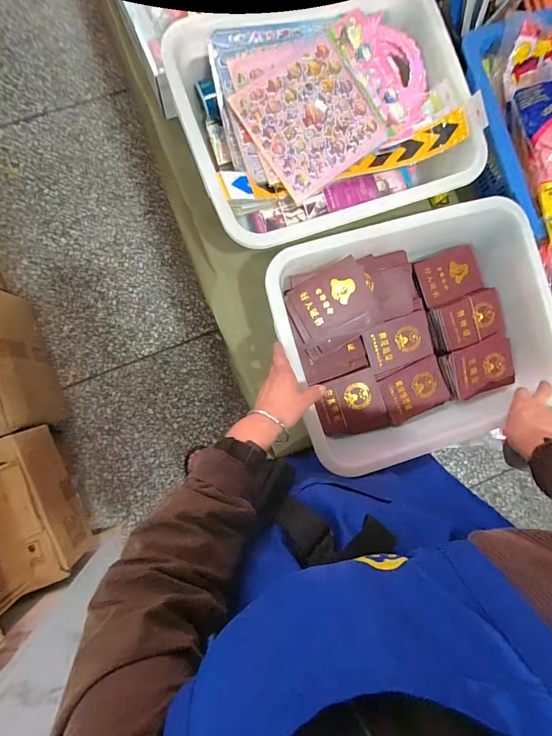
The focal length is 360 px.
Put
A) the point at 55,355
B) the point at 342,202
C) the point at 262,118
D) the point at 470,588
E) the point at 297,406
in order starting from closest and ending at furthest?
the point at 470,588
the point at 297,406
the point at 262,118
the point at 342,202
the point at 55,355

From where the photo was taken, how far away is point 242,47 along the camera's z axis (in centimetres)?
59.0

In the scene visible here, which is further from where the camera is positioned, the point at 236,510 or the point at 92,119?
the point at 92,119

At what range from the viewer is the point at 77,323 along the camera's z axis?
1.182m

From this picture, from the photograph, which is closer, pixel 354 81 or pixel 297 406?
pixel 297 406

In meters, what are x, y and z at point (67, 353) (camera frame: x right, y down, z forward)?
(-0.671, -0.048, 1.176)

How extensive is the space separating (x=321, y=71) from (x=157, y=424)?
3.306ft

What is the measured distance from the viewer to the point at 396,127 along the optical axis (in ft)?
2.107

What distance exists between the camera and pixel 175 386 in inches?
47.37

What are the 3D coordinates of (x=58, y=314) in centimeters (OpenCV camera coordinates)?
(-70.2, -17.3, 117.7)

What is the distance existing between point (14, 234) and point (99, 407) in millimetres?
620

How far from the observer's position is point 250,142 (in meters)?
0.607

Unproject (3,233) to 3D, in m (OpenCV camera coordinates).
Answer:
(-0.878, -0.434, 1.176)

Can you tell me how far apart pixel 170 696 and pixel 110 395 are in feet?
3.548

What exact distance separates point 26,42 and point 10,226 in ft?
2.091

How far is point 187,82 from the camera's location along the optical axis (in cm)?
60.1

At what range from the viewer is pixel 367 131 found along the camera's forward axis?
63.1 centimetres

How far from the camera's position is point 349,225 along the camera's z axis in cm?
59.1

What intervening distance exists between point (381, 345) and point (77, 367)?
0.983 metres

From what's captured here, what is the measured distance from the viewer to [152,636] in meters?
0.251

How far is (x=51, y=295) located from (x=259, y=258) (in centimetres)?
86.0

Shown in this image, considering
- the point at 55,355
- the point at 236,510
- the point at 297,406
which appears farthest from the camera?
the point at 55,355

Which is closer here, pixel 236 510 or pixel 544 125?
pixel 236 510
